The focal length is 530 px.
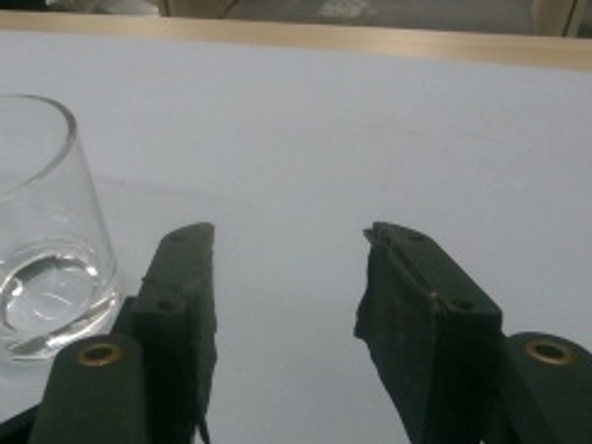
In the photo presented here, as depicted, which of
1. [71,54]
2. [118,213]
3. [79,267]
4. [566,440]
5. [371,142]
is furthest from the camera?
[71,54]

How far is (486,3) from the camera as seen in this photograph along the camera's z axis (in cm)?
210.8

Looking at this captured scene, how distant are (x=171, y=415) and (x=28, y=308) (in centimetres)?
13.5

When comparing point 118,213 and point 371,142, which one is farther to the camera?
point 371,142

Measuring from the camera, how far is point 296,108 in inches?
13.30

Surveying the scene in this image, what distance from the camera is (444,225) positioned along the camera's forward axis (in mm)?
260

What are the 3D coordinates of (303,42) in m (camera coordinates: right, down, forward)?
(0.005, -0.150, 0.449)

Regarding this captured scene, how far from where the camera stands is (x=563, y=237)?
25.3 cm

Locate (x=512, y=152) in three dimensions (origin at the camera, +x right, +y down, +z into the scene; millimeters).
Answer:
(116, -37, 299)

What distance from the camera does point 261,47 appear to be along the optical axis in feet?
1.314

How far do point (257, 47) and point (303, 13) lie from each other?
184.7 centimetres

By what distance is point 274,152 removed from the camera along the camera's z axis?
30.5 cm

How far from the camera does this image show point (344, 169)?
293 mm

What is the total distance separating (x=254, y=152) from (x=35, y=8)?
1431mm

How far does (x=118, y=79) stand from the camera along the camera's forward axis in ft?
1.234

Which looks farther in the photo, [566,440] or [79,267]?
[79,267]

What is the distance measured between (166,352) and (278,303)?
0.505 feet

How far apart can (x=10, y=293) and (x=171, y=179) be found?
12.7 centimetres

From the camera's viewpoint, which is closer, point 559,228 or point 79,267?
point 79,267

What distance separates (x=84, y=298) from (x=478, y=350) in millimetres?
166

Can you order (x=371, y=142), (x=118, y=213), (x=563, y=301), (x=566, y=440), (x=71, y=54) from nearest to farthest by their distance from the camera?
(x=566, y=440) < (x=563, y=301) < (x=118, y=213) < (x=371, y=142) < (x=71, y=54)

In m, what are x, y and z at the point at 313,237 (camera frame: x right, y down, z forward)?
(0.007, 0.008, 0.256)

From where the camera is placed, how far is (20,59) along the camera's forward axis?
409 mm
